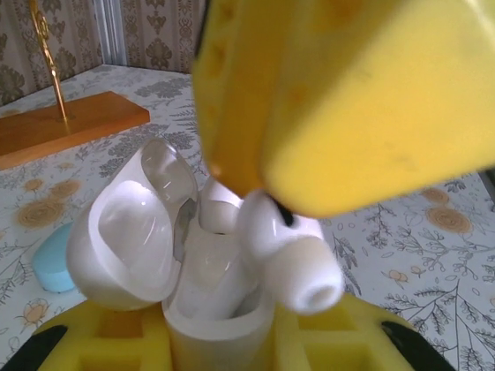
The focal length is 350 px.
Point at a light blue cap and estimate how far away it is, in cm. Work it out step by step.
Pixel: (48, 261)
Opposite edges: (51, 234), (54, 291)
Size in the image = sqrt((54 - 51)^2 + (291 - 234)^2) = 57 px
Actual size ≈ 4.4 cm
Depth = focal length * actual size / size in the image = 350 * 4.4 / 57 = 27.0 cm
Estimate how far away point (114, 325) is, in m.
0.065
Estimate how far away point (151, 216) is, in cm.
7.1
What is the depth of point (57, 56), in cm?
69.3
